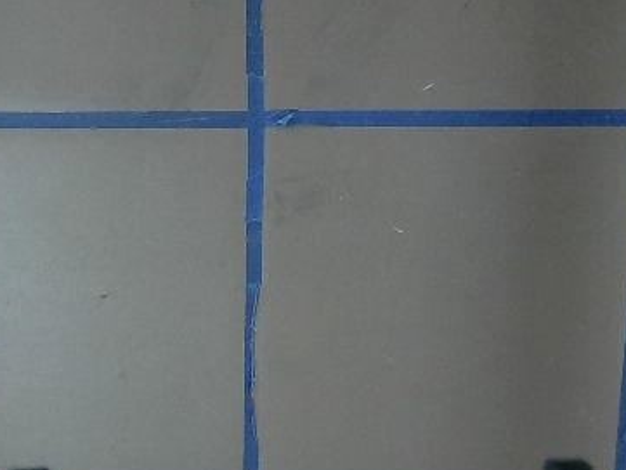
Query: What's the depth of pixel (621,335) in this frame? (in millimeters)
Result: 527 mm.
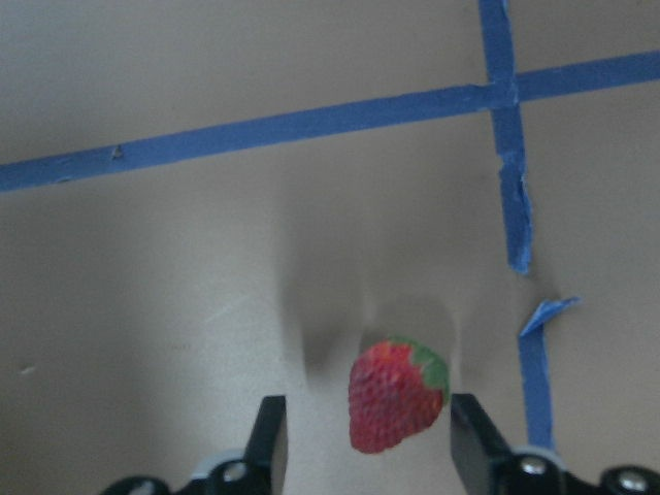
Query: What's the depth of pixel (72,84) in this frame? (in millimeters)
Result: 171 mm.
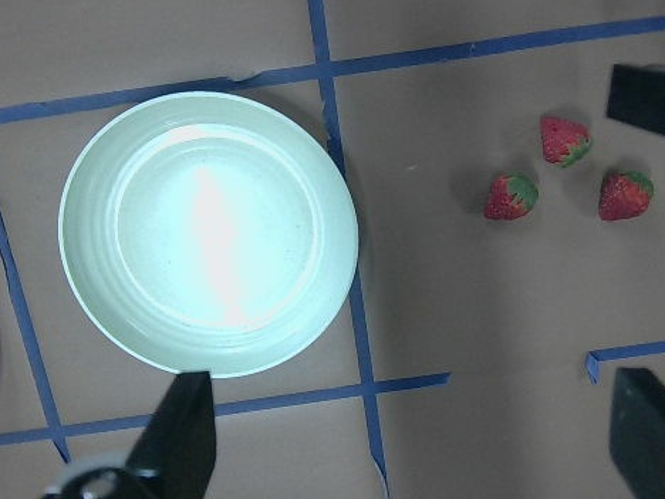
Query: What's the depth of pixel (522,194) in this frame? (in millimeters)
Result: 433 mm.
